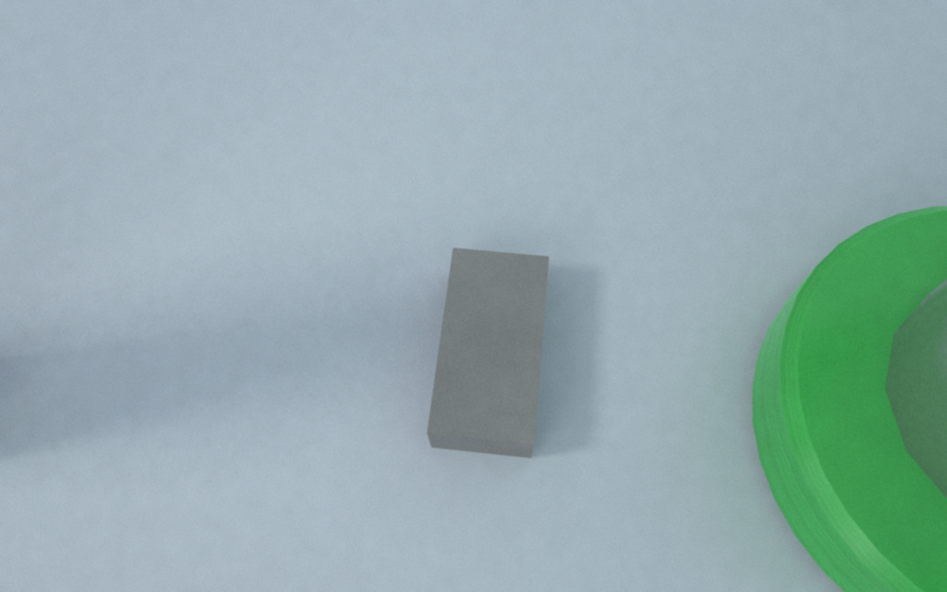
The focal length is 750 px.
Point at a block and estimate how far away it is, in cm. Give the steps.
Position in the image: (490, 354)
Opposite edges: (479, 452), (499, 251)
Apparent span = sqrt((499 - 479)**2 + (452 - 251)**2) = 202 px
True span ~ 6.9 cm
Depth = focal length * true span / apparent span = 750 * 6.9 / 202 = 25.6 cm
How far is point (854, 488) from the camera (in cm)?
21.1
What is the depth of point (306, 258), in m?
0.28
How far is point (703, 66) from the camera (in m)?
0.32
